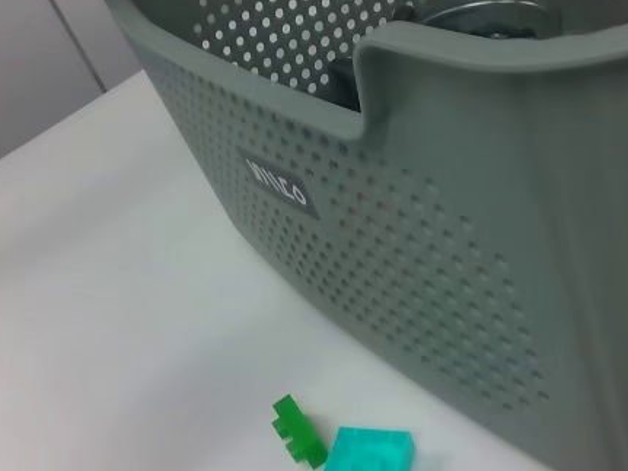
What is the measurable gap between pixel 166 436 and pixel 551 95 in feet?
0.948

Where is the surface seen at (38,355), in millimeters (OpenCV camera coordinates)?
(-156, 68, 504)

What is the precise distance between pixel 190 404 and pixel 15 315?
170mm

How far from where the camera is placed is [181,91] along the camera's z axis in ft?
1.305

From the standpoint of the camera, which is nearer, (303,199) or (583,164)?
(583,164)

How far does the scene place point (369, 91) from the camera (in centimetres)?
23.1

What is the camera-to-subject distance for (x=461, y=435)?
35.9 centimetres

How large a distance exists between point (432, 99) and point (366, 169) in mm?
61

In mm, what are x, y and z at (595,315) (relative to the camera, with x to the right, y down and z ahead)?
(74, 21, 233)

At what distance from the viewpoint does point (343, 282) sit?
0.364 metres

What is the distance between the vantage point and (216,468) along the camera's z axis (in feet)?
1.286

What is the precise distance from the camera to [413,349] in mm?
345

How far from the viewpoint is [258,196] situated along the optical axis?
1.282ft

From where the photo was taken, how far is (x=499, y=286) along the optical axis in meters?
0.258

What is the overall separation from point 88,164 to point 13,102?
21.6 cm

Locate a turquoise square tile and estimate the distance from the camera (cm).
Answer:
[366,468], 35.2 cm

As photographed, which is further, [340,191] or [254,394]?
[254,394]

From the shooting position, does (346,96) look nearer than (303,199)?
No
